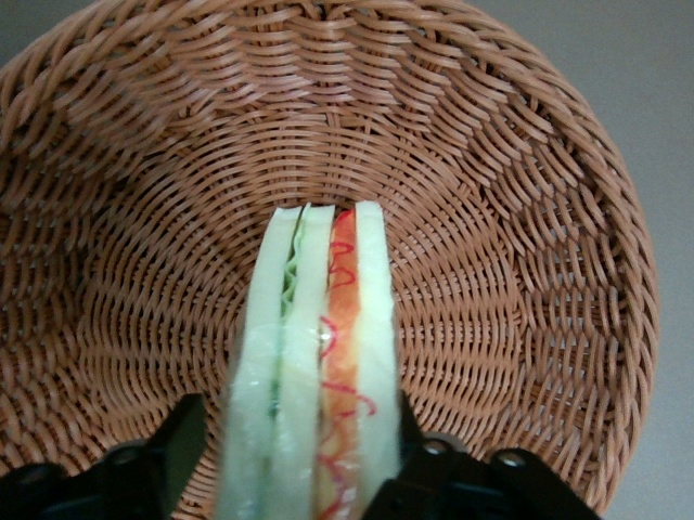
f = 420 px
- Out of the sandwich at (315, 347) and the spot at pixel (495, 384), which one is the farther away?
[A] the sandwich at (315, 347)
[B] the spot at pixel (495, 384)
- [B]
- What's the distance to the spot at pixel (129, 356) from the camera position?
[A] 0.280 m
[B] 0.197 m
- [B]
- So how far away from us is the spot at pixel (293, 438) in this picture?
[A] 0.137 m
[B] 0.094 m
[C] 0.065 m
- [A]
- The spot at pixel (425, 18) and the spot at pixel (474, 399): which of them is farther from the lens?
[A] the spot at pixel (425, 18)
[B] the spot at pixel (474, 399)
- [B]
